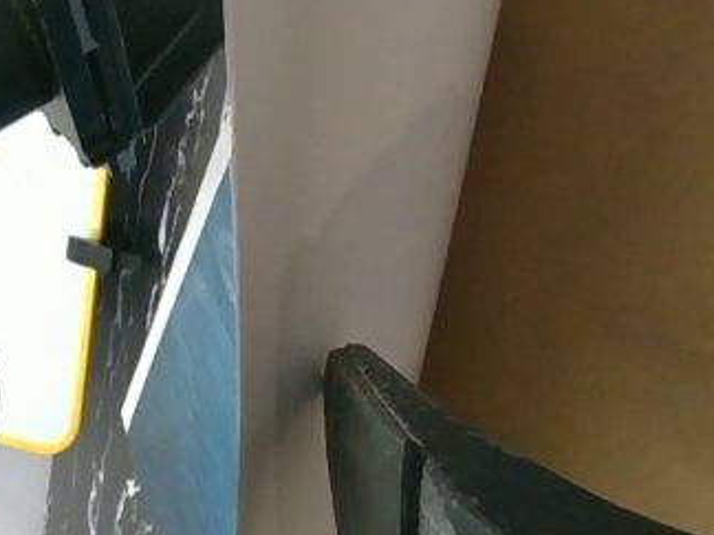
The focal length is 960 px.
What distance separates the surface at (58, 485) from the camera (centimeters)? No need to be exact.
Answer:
63
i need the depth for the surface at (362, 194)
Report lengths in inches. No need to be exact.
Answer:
6
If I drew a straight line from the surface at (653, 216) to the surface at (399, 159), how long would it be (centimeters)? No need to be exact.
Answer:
6
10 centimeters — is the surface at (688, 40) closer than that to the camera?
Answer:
nope
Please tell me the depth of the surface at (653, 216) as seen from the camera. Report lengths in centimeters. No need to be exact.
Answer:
21
